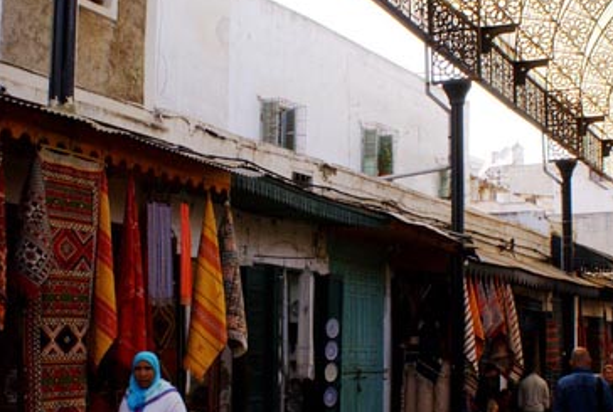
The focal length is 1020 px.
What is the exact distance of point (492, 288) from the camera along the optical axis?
14.9 meters

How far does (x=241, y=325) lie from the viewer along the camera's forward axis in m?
8.13

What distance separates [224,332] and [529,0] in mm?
12054

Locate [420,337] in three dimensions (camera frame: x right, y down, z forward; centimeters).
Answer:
(156, 181, 1401)

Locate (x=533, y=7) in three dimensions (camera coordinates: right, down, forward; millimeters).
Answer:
(4037, -3540, 18300)

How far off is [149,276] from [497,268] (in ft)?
26.0

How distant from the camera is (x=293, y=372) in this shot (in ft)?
39.3

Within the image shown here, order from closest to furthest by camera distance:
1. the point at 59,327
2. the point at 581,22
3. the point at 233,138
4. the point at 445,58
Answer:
the point at 59,327 < the point at 233,138 < the point at 445,58 < the point at 581,22

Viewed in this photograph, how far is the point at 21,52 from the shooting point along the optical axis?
967 centimetres

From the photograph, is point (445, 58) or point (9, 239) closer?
point (9, 239)

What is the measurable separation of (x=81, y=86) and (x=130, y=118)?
699 millimetres

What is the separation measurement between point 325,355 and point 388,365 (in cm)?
199

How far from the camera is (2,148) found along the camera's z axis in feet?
22.5

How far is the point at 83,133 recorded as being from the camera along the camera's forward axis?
6.80 metres

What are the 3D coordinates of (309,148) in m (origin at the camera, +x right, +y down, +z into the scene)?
(0.05, -1.16, 20.71)

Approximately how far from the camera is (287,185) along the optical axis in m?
9.67

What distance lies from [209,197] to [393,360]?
6653 mm

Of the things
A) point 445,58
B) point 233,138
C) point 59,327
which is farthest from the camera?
point 445,58

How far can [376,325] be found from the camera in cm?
1356

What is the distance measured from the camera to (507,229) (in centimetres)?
2169

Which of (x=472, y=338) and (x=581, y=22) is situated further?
(x=581, y=22)

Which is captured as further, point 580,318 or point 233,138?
point 580,318

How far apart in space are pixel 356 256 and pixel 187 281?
5.36 metres
